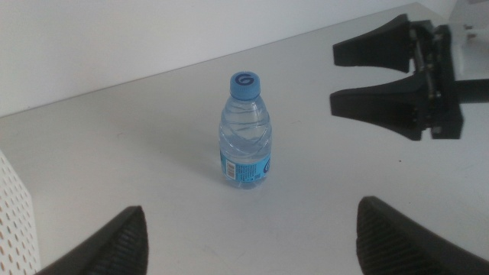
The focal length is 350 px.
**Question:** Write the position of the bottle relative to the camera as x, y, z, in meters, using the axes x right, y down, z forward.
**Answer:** 0.002, -0.012, 0.382

